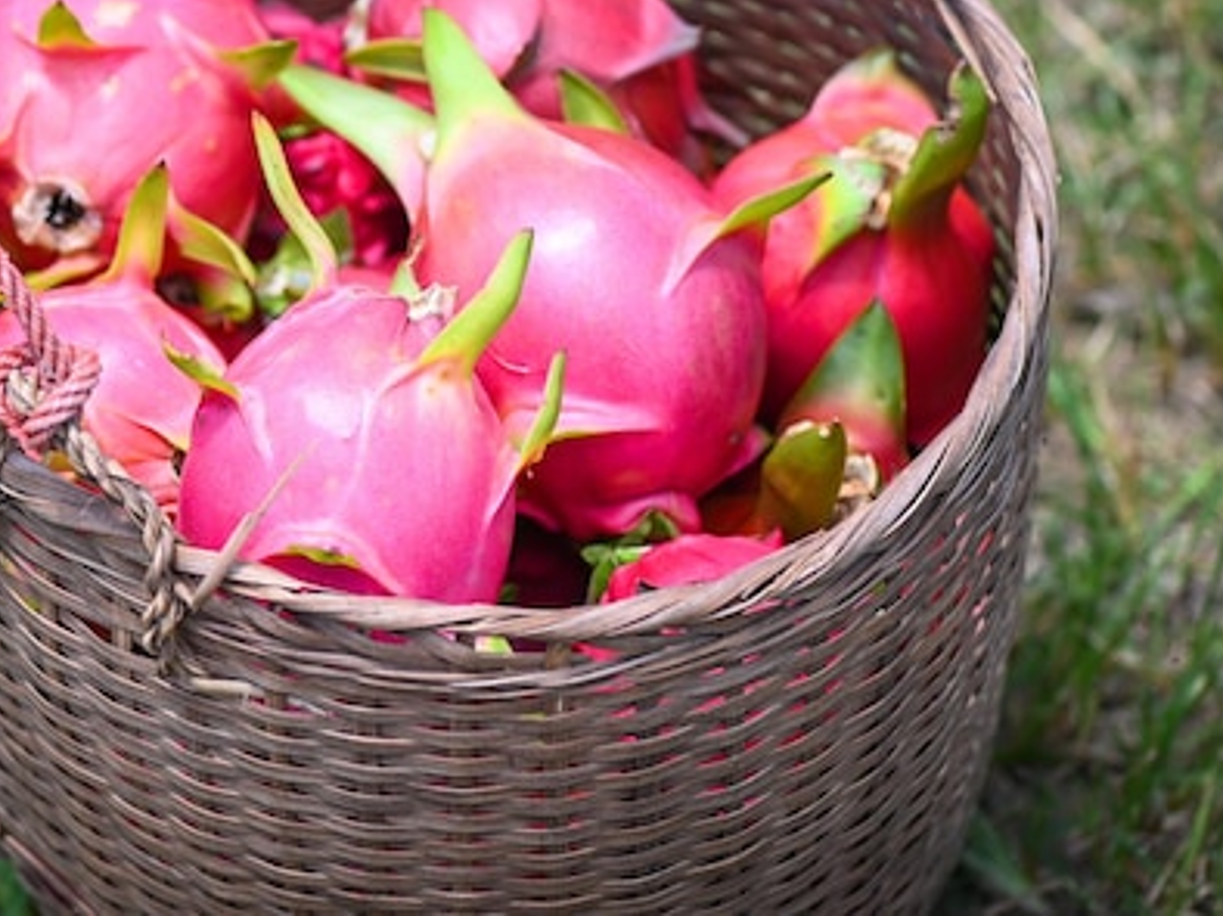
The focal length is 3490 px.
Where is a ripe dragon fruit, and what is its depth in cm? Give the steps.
Pixel: (585, 284)
Opposite edges: (423, 17), (721, 476)
Apparent size = sqrt((721 - 423)**2 + (476 - 17)**2) = 547 px
Physical size ~ 15.7 cm
Distance = focal length * physical size / apparent size = 3490 * 15.7 / 547 = 100.2 cm
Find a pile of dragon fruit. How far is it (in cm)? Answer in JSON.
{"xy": [454, 253], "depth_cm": 100.3}
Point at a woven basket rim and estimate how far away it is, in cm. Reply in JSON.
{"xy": [675, 600], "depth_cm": 89.5}
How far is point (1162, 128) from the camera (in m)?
1.403
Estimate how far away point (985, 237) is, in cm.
109.0
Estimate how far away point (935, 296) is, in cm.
105.4
